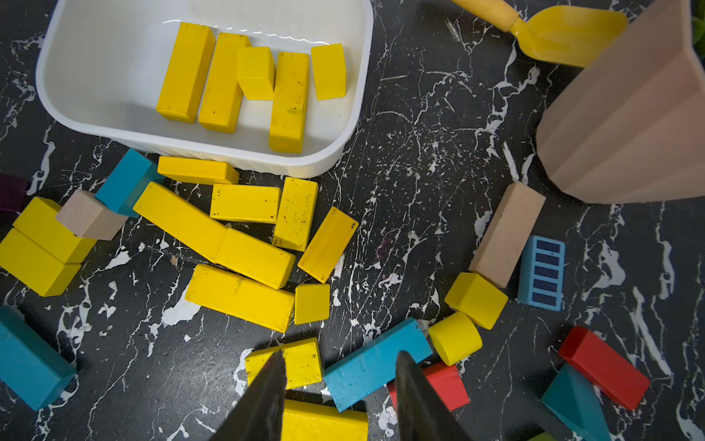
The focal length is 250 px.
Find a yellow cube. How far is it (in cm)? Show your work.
Position in the image: (184, 80)
Endpoints: (174, 120), (199, 25)
Size in the image = √((199 - 174)² + (120 - 25)²) = 98 px
Physical size ≈ 9.2 cm
Distance = focal length × physical size / size in the image = 250 × 9.2 / 98 = 23.5 cm
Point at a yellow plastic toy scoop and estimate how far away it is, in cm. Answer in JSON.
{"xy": [566, 34], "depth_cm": 25.4}
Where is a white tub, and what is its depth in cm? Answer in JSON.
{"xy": [108, 42], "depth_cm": 21.2}
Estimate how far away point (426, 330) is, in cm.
22.3
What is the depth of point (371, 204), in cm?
23.9
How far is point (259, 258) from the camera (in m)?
0.203
